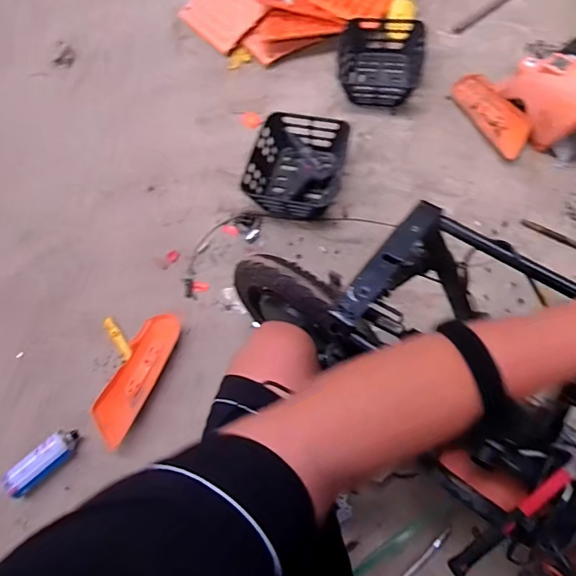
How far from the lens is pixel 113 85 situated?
1791mm

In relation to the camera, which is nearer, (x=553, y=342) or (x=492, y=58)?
(x=553, y=342)

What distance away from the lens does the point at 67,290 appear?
1.376 meters

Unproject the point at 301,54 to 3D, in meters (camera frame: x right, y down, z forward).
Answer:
(0.053, -0.901, 1.785)

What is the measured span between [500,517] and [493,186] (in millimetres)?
1019

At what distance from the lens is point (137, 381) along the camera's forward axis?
1.190 metres

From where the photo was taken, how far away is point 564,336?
1.141ft

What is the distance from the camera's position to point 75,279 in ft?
4.542

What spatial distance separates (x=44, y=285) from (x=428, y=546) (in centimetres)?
122.3

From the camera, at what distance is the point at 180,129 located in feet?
5.493

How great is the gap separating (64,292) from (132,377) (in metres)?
0.388

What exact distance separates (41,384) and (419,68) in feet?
5.232

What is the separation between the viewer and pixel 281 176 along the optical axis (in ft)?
4.982

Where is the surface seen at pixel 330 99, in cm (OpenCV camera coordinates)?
(15.6, -68.7, 168.3)

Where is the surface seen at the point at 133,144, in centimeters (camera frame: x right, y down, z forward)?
(-54.2, -50.5, 162.5)

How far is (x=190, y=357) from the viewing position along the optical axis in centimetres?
124.5

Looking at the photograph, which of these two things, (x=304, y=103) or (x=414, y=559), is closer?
(x=414, y=559)

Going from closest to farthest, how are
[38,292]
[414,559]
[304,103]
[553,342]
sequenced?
[553,342] < [414,559] < [38,292] < [304,103]

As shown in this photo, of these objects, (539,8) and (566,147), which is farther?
(539,8)

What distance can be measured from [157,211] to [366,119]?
0.795 metres

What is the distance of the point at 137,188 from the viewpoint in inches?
59.34

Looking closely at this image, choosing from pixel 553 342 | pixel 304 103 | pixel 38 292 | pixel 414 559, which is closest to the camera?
pixel 553 342

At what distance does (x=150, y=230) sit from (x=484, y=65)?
4.523ft
